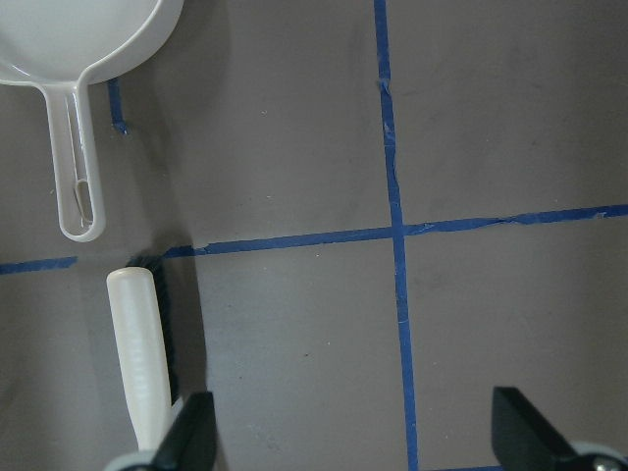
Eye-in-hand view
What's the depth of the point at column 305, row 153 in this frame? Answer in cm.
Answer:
40.6 cm
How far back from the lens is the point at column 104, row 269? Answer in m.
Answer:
0.429 m
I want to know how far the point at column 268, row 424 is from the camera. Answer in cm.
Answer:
43.9 cm
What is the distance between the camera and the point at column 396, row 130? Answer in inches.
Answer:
15.7 in
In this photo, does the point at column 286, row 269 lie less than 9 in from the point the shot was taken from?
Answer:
nope
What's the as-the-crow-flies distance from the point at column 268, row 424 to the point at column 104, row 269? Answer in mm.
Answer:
216 mm
